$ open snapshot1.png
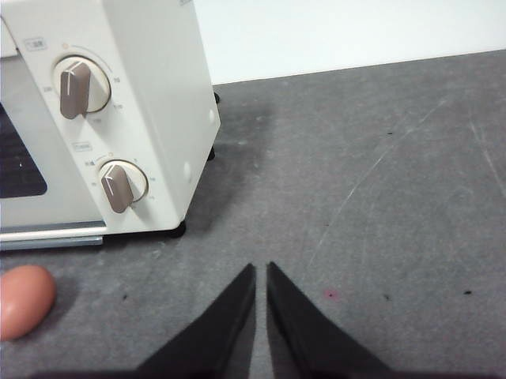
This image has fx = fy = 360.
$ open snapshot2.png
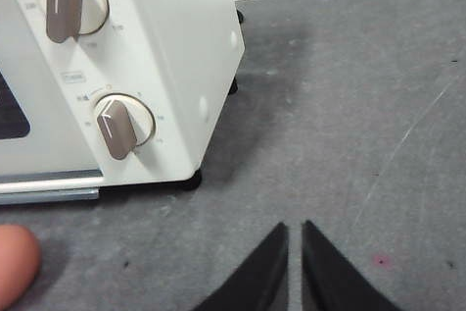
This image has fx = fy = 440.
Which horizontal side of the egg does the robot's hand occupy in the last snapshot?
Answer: Right.
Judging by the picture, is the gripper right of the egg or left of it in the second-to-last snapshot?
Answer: Right.
